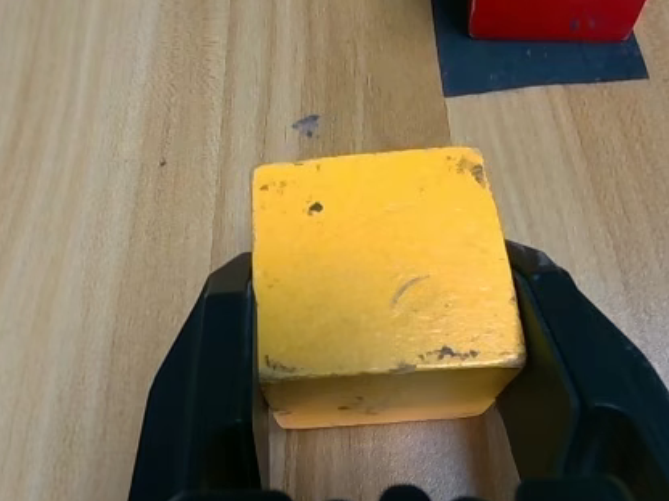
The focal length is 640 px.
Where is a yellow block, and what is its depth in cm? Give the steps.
Pixel: (383, 264)
Opposite edges: (254, 298), (512, 277)
Span in the image = √((512 − 254)² + (298 − 277)²) = 259 px
Physical span ≈ 3.9 cm
Distance = focal length × physical span ÷ span in the image = 640 × 3.9 ÷ 259 = 9.6 cm
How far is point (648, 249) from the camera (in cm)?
13.4
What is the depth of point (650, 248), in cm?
13.4
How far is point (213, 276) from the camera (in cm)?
10.8
